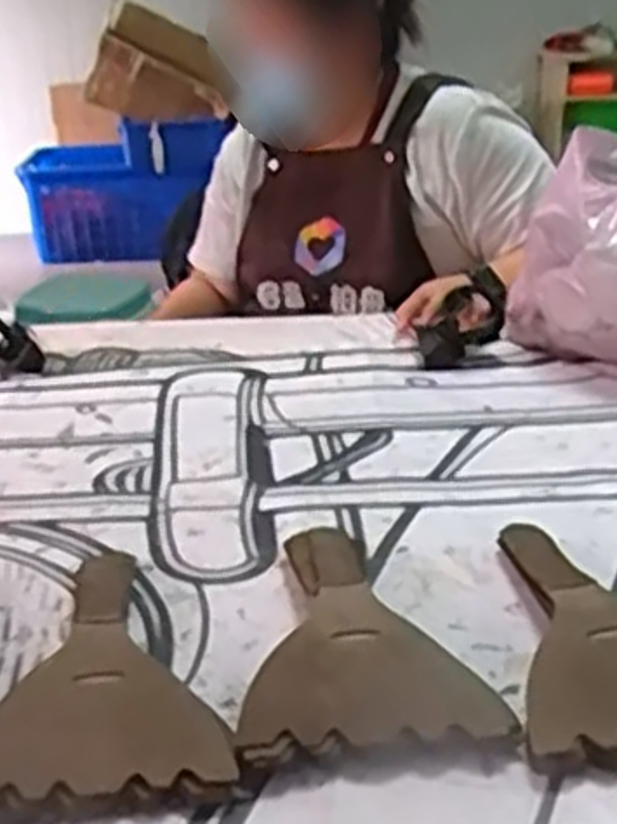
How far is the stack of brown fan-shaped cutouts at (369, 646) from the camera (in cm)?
70.7
